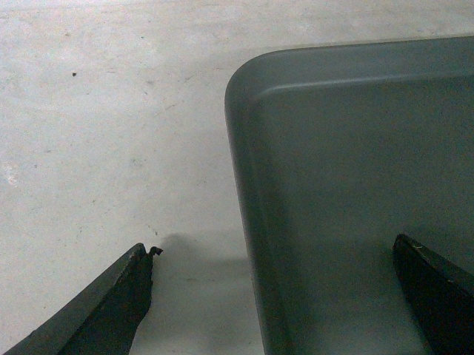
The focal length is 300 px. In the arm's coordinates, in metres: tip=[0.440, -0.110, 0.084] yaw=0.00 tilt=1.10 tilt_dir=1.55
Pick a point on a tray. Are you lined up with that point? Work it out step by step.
Tray: at (351, 137)
Spot straight below the gripper: (266, 252)
Offset right in the picture ≈ 0.043 m
Offset up in the picture ≈ 0.055 m
Picture right, in the arm's axes = (cos(yaw), sin(yaw)) = (cos(0.00), sin(0.00)) = (1.000, 0.000)
Picture up, in the arm's axes = (-sin(yaw), cos(yaw)) = (0.000, 1.000)
Move = offset right × picture right + offset up × picture up = 0.043 × (1.000, 0.000) + 0.055 × (0.000, 1.000) = (0.043, 0.055) m
New position = tip + move = (0.440, -0.110) + (0.043, 0.055) = (0.483, -0.055) m
Length of the move = √(0.043² + 0.055²) = 0.070 m
Lined up (within 0.02 m)? 0.070 ≥ 0.02, so no
